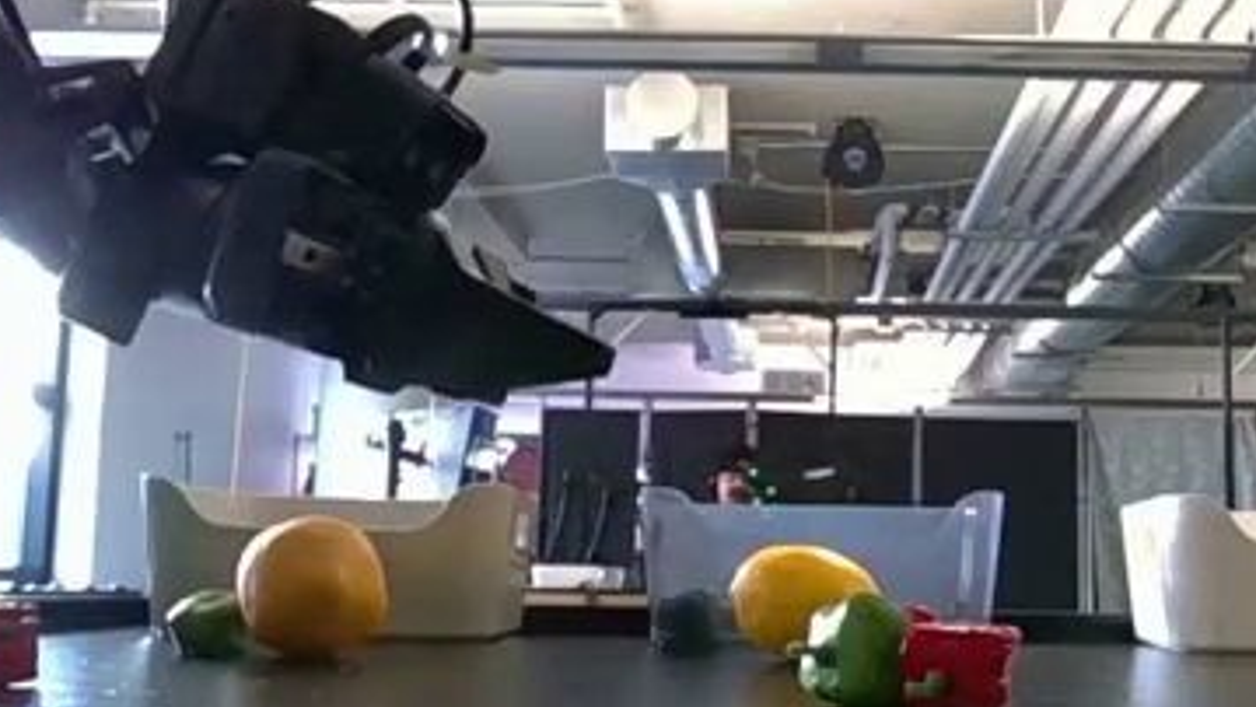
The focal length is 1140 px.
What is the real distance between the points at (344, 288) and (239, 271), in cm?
5.5
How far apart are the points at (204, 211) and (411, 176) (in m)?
0.076
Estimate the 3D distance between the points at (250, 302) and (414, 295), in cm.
6.9
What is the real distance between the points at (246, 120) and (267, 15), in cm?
4.4
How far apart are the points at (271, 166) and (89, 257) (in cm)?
14.6
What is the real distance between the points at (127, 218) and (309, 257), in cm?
11.6
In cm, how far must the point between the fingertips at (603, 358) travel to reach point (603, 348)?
0.5
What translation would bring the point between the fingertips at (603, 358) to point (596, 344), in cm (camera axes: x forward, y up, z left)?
-0.4, 0.5, 0.2
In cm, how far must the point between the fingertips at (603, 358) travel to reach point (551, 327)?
2.2
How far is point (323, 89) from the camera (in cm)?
46.5
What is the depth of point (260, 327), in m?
0.346
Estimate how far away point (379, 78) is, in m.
0.419
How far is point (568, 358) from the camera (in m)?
0.415
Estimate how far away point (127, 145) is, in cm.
44.8
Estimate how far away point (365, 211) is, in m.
0.415
